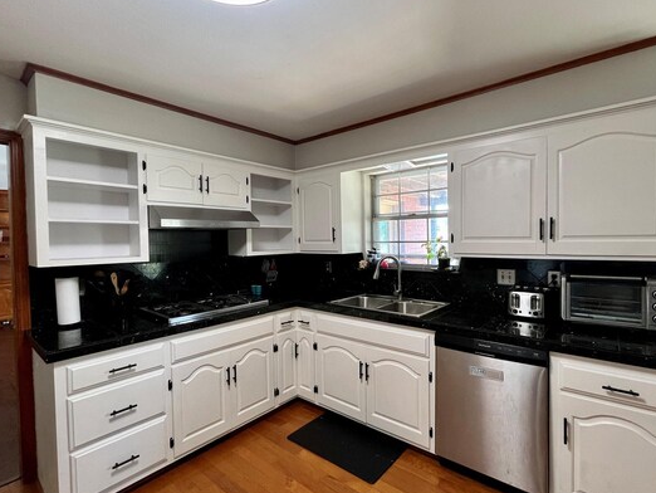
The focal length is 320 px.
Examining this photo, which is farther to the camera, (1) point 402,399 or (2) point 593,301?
(1) point 402,399

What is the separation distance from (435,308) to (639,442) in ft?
4.08

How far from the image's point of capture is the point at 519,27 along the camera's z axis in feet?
4.89

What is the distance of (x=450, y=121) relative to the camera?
7.50 feet

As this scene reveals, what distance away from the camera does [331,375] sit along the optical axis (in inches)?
99.6

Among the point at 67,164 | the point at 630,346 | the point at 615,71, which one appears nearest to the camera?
the point at 630,346

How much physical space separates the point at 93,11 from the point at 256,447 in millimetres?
2596

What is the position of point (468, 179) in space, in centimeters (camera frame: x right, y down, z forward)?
(95, -45, 210)

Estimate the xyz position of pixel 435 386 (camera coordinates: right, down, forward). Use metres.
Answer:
(0.67, 0.87, 1.94)

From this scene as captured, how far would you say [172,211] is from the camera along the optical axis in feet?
7.83

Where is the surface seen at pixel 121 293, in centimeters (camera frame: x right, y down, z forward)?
(-141, 33, 234)

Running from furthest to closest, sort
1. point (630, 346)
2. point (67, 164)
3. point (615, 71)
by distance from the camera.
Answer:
point (67, 164) > point (615, 71) > point (630, 346)

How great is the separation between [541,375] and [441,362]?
52cm

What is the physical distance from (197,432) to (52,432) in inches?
29.8

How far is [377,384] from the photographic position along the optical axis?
224cm

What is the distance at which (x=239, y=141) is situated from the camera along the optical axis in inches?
117

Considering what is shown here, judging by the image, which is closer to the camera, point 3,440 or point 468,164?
point 468,164

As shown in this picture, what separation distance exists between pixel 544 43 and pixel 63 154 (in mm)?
2939

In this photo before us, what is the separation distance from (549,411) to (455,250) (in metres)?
1.05

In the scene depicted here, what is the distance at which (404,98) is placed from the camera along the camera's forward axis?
233 cm

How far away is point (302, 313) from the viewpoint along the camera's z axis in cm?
274

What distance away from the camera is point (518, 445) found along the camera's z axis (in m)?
1.63
